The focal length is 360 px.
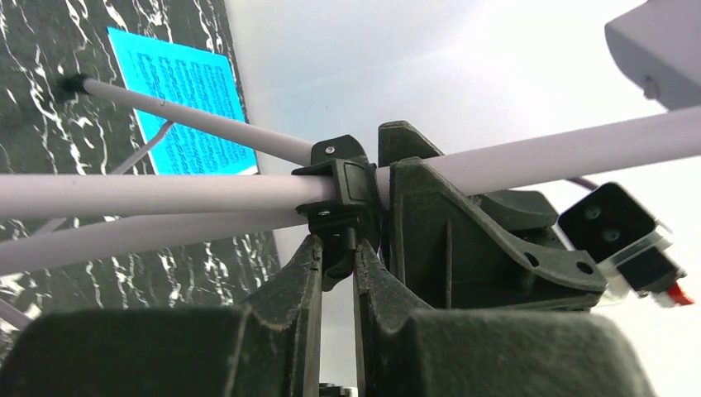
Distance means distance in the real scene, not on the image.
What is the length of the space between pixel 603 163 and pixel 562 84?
649 millimetres

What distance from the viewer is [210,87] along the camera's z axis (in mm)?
588

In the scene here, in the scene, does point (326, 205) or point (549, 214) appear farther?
point (549, 214)

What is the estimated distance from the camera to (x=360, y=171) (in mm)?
141

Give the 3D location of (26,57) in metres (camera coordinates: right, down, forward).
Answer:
(-0.264, -0.120, 0.294)

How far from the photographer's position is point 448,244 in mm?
150

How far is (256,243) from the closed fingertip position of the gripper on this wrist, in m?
0.54

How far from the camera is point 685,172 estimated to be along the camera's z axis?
61.4 centimetres

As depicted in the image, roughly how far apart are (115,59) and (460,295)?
0.43 meters

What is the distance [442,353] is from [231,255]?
566 millimetres

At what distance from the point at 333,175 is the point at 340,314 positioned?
0.74 meters

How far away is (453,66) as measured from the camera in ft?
2.31

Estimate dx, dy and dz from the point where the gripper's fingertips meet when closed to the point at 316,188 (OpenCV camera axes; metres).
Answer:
(-0.008, -0.022, -0.017)

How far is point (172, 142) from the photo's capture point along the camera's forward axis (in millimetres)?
466

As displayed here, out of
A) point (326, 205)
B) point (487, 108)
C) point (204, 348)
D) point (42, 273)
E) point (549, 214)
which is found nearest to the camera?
point (204, 348)

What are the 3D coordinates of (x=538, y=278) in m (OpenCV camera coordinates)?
(0.090, 0.035, 0.165)

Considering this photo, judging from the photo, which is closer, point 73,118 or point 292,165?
point 73,118

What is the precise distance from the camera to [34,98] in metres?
0.29

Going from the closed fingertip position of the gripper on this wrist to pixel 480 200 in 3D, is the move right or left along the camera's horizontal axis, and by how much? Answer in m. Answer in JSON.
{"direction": "right", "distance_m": 0.072}

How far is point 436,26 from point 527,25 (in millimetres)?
169

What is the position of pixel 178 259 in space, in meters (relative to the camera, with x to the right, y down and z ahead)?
(-0.203, 0.070, 0.438)

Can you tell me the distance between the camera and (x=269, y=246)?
2.346 ft

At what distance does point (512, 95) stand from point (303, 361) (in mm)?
748

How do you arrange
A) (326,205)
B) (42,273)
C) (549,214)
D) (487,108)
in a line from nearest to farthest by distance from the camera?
(326,205) < (549,214) < (42,273) < (487,108)

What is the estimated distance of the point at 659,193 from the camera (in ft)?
2.05

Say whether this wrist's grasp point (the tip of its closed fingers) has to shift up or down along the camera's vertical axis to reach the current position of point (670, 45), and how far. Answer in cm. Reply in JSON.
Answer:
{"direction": "up", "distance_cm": 12.2}

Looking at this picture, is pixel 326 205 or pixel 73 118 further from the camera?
pixel 73 118
